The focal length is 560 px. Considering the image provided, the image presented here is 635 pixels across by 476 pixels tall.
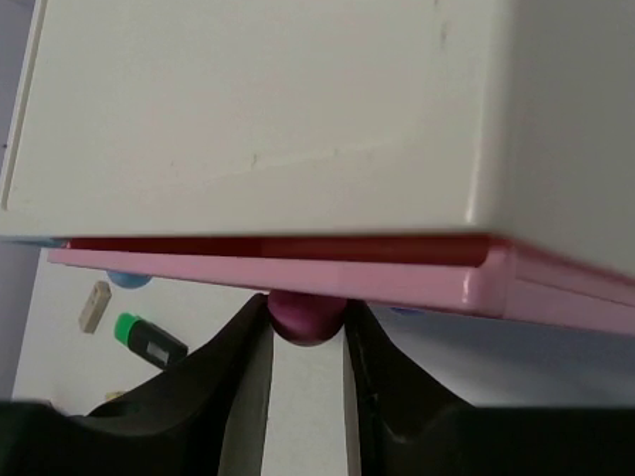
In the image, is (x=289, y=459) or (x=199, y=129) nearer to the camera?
(x=199, y=129)

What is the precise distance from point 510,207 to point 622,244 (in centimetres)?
2.7

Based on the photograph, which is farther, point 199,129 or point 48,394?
point 48,394

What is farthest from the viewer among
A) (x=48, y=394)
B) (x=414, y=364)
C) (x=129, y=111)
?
(x=48, y=394)

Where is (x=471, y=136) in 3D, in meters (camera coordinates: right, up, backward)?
(0.015, 0.010, -0.054)

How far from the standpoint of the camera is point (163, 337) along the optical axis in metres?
0.428

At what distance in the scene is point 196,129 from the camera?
0.106 m

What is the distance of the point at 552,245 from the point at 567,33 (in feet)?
0.077

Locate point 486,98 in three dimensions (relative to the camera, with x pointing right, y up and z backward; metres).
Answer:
(0.017, 0.014, -0.054)

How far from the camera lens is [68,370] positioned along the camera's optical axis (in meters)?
0.606

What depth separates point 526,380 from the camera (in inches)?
8.28

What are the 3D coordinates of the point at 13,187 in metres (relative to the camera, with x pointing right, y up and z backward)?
(-0.117, 0.019, -0.216)

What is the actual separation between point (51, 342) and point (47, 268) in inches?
4.48

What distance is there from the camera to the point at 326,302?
12.9cm

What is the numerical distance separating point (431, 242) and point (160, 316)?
0.428 m

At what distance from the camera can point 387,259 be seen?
0.066m

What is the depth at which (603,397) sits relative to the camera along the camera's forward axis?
188mm

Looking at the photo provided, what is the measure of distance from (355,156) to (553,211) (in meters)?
0.024

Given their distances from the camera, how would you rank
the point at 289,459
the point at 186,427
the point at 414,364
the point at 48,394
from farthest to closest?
the point at 48,394 → the point at 289,459 → the point at 414,364 → the point at 186,427

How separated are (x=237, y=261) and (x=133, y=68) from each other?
7.7cm

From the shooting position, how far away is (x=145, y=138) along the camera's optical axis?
0.124 m

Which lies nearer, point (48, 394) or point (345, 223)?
point (345, 223)

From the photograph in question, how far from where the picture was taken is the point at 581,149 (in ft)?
0.206
